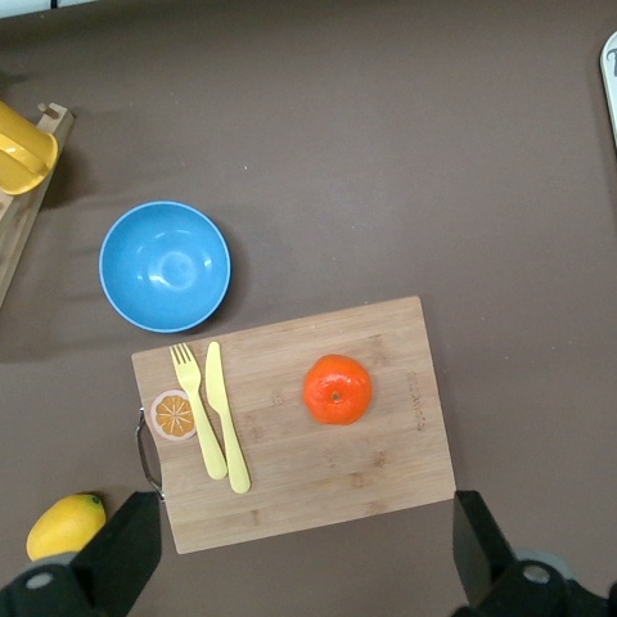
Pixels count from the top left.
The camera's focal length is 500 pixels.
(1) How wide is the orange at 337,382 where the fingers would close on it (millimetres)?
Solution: Probably around 70 millimetres.
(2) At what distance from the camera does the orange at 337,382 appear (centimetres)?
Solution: Around 50.2 centimetres.
